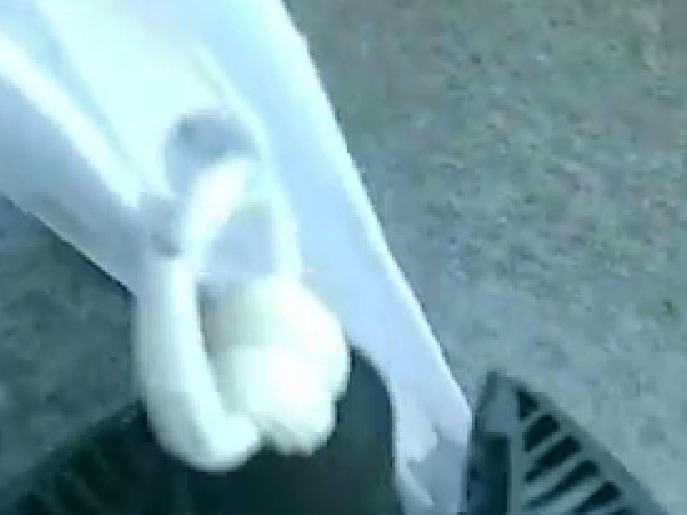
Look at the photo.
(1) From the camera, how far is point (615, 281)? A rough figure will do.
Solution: 12 inches.
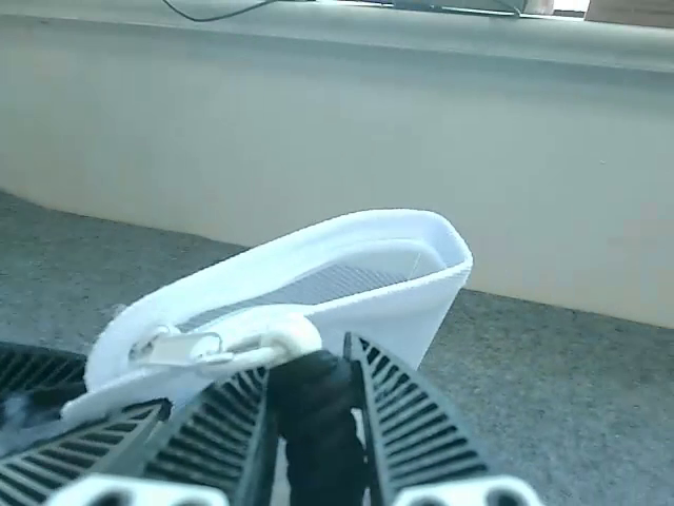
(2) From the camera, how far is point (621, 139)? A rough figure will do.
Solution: 18 inches.
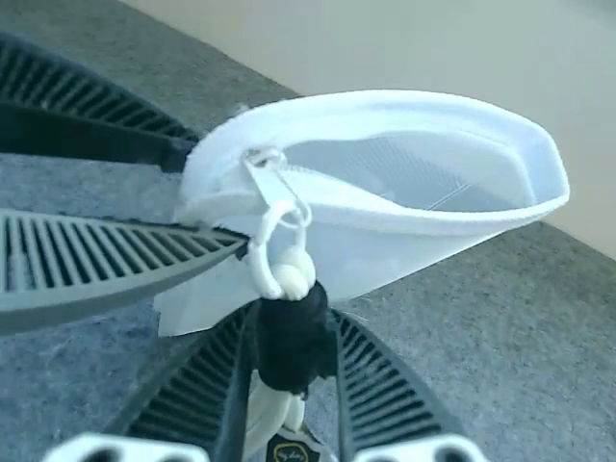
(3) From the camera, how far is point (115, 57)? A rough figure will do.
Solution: 19 inches.
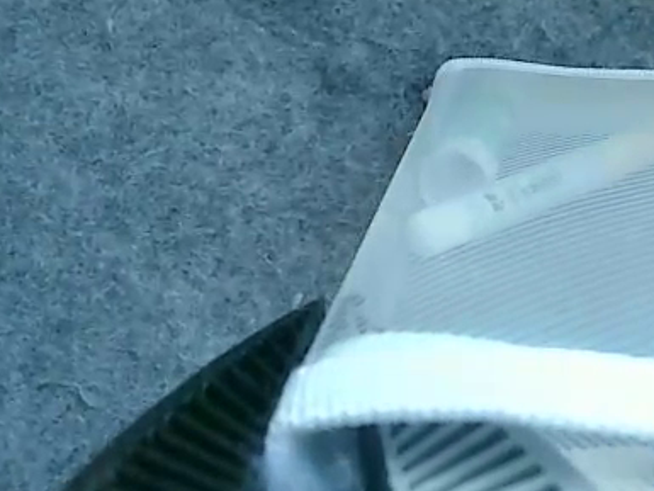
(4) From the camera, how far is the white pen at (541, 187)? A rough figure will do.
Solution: 10 inches.
